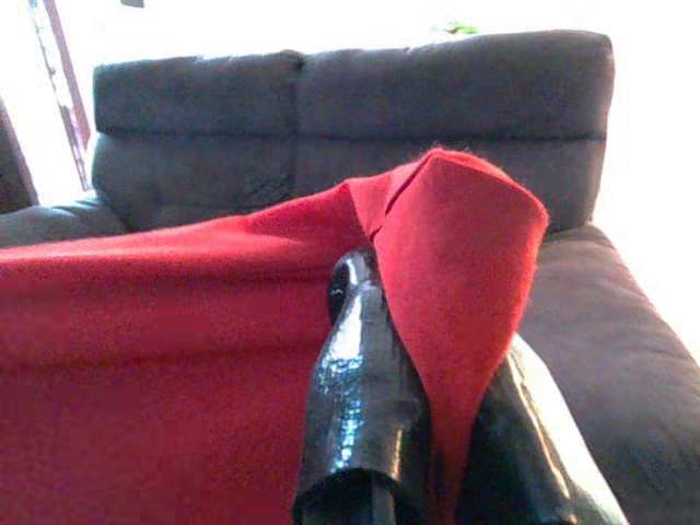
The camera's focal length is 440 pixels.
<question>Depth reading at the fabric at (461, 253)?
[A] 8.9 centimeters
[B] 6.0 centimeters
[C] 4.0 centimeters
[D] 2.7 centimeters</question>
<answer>B</answer>
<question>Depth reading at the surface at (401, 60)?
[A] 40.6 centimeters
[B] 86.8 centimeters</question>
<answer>B</answer>
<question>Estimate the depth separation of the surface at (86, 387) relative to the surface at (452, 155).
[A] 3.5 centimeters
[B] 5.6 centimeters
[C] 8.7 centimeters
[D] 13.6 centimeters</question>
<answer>A</answer>
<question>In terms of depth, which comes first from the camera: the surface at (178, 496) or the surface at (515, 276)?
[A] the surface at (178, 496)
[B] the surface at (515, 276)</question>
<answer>B</answer>
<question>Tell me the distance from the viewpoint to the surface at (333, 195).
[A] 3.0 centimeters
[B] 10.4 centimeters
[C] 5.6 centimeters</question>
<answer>B</answer>
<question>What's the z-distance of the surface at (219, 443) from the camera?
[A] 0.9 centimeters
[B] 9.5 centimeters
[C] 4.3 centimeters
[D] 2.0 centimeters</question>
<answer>B</answer>
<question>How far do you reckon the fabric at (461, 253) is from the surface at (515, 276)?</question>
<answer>0.8 centimeters</answer>
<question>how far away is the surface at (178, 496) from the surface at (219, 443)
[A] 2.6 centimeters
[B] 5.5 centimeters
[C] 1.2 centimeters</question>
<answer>C</answer>
